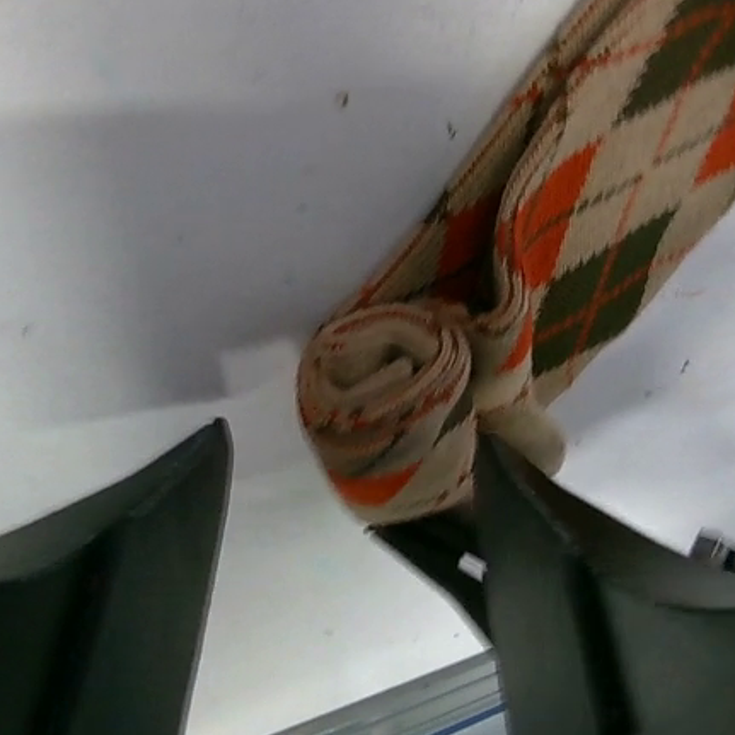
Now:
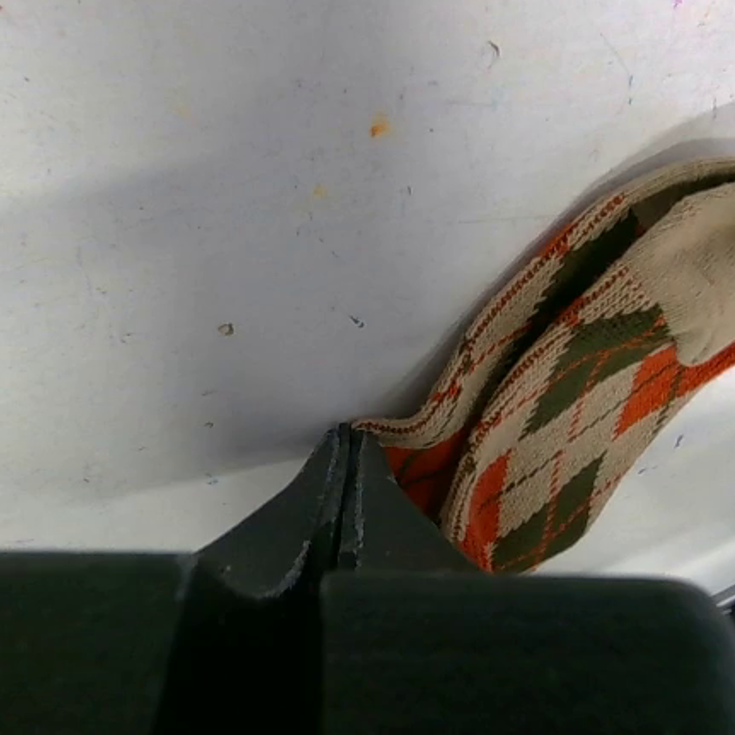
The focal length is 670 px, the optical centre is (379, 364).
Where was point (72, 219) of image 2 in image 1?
out of view
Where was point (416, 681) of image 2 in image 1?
on the gripper
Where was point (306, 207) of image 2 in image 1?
out of view
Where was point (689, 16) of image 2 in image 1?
out of view
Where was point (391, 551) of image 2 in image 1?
on the gripper
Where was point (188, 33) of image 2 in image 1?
out of view
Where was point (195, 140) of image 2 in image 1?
out of view
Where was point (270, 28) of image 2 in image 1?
out of view
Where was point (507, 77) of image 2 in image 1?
out of view
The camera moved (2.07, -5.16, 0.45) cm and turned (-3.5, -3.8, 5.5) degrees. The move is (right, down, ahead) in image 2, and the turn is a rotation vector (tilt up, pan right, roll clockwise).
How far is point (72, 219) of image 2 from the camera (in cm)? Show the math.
Match in image 1: out of view, so can't triangulate
Depth ≈ 9.4 cm
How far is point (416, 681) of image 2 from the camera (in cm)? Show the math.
Match in image 1: it moves with the camera, so can't triangulate
Depth ≈ 3.0 cm
